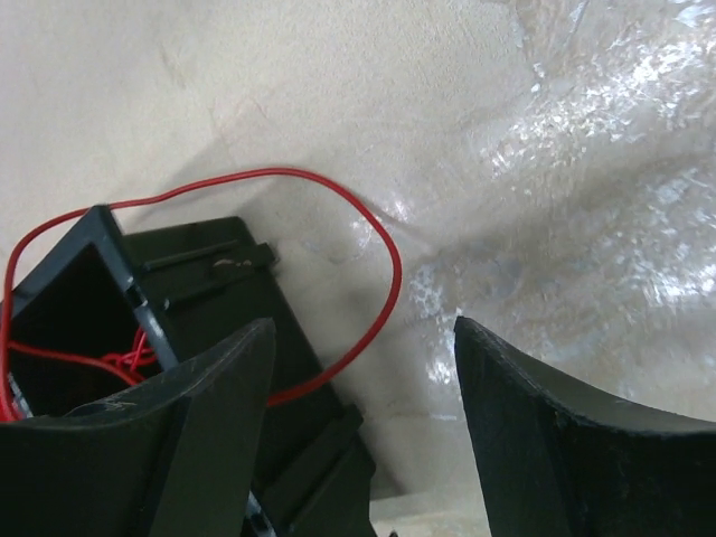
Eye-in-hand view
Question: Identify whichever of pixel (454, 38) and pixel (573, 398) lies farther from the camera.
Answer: pixel (454, 38)

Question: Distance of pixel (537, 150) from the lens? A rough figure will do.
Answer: around 16 centimetres

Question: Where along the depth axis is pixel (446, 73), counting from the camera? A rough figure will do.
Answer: around 17 centimetres

